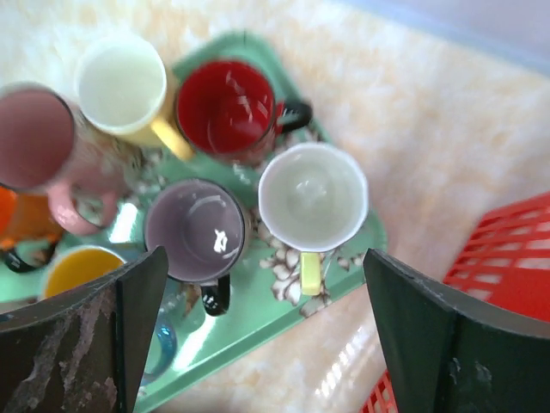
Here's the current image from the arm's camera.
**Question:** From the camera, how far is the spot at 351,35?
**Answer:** 0.377 meters

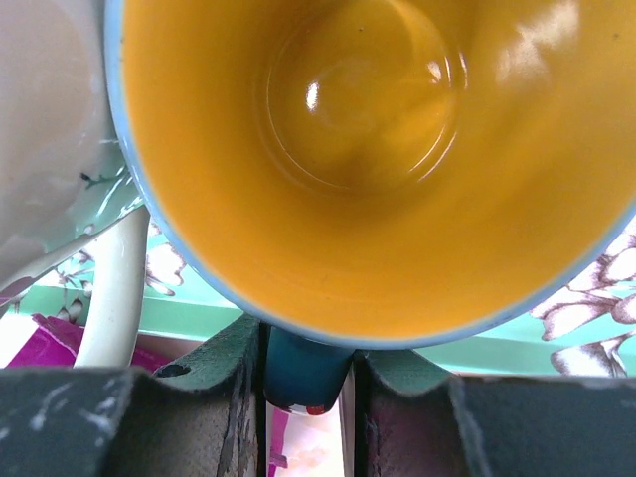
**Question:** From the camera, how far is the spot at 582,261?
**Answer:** 0.066 meters

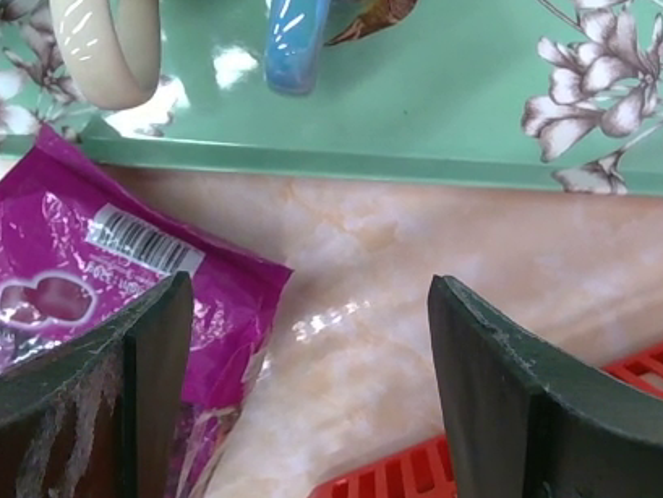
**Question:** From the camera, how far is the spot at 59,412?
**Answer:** 0.076 meters

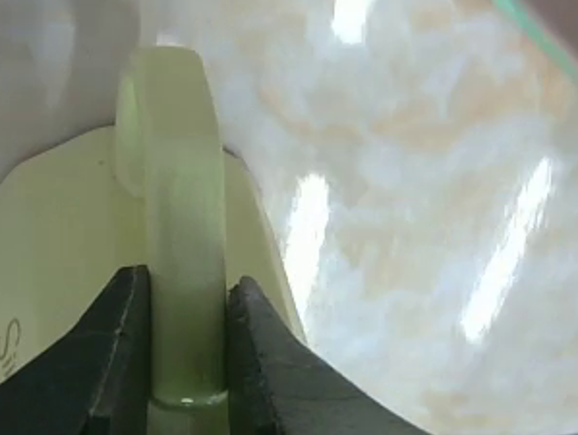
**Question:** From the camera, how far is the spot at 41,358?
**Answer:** 0.096 meters

